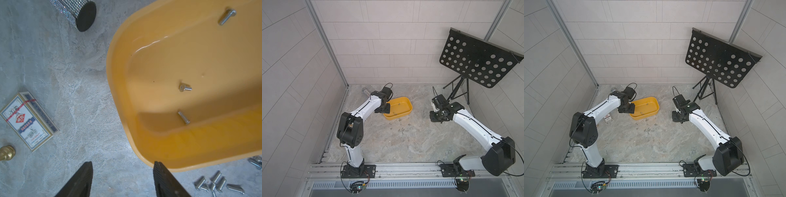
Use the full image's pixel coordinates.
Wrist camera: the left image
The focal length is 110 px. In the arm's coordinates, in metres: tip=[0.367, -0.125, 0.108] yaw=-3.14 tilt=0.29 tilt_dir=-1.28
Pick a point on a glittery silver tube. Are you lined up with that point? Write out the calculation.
Glittery silver tube: at (76, 11)
Spot straight below the gripper: (129, 122)
Gap right in the image: about -0.061 m
Gap up in the image: about 0.140 m
Image right, in the arm's axes = (cos(yaw), sin(yaw)) = (cos(-3.14), sin(-3.14)) = (-1.000, -0.002)
Image up, in the arm's axes = (-sin(yaw), cos(yaw)) = (0.002, -1.000)
Move = gap right * image right + gap up * image up = -0.061 * (-1.000, -0.002) + 0.140 * (0.002, -1.000) = (0.061, -0.140) m
New position = tip + move = (0.367, -0.125) + (0.061, -0.140) = (0.428, -0.265) m
Length of the move = sqrt(0.061^2 + (-0.140)^2) = 0.153 m
Lined up (within 0.02 m)? 0.153 >= 0.02, so no
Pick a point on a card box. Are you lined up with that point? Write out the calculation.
Card box: at (28, 121)
Spot straight below the gripper: (129, 122)
Gap right in the image: about -0.171 m
Gap up in the image: about 0.003 m
Image right, in the arm's axes = (cos(yaw), sin(yaw)) = (cos(-3.14), sin(-3.14)) = (-1.000, -0.002)
Image up, in the arm's axes = (-sin(yaw), cos(yaw)) = (0.002, -1.000)
Move = gap right * image right + gap up * image up = -0.171 * (-1.000, -0.002) + 0.003 * (0.002, -1.000) = (0.171, -0.003) m
New position = tip + move = (0.367, -0.125) + (0.171, -0.003) = (0.538, -0.128) m
Length of the move = sqrt(0.171^2 + (-0.003)^2) = 0.171 m
Lined up (within 0.02 m)? 0.171 >= 0.02, so no
